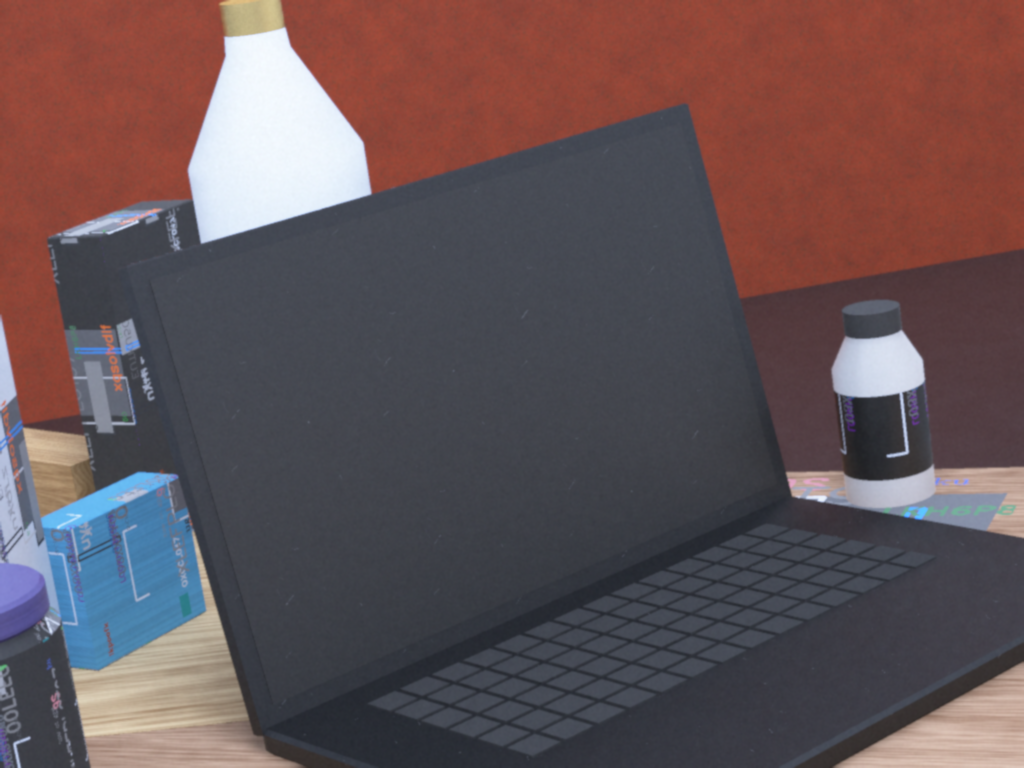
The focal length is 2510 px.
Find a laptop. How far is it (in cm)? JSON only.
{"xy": [537, 486], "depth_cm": 122.0}
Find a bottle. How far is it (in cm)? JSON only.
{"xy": [882, 410], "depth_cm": 130.8}
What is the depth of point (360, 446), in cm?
115.8
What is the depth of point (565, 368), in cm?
123.8
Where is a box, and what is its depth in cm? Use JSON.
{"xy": [123, 568], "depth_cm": 126.2}
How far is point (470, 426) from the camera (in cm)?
119.8
